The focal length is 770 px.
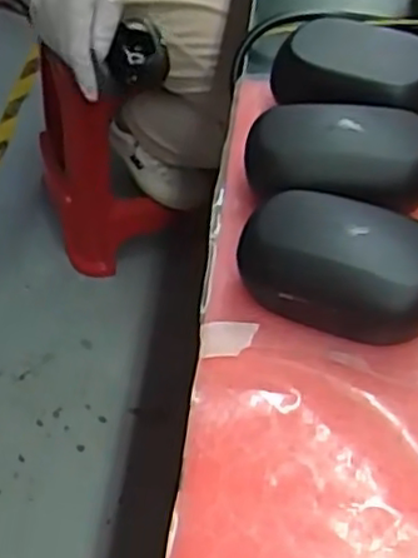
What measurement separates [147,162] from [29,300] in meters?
0.318

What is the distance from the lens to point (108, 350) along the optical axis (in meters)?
1.236

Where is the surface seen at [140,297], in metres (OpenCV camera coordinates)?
(-0.116, 0.032, 1.311)

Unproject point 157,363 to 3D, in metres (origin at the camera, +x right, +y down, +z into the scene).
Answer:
(-0.080, 0.131, 1.184)

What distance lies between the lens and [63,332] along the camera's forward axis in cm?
127.6

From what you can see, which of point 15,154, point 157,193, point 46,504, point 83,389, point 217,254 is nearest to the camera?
point 217,254

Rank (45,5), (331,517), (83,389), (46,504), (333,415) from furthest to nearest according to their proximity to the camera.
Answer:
1. (83,389)
2. (46,504)
3. (45,5)
4. (333,415)
5. (331,517)

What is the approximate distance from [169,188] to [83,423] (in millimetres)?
406

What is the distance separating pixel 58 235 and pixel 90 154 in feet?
0.599

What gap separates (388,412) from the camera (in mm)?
295

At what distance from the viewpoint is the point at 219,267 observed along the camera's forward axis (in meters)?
0.364

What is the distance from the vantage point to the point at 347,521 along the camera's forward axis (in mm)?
265

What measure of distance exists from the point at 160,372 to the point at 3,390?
0.256 m

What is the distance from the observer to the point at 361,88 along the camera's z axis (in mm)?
389

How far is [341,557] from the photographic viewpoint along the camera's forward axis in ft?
0.837

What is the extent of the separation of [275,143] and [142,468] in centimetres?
79.5

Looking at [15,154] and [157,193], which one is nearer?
[157,193]

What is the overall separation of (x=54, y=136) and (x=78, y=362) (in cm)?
41.0

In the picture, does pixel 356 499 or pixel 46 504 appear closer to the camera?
pixel 356 499

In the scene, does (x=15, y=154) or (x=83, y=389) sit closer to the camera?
(x=83, y=389)

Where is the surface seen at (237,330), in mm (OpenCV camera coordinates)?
(12, 22, 329)

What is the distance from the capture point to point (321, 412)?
0.979 ft

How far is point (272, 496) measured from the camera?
0.274m
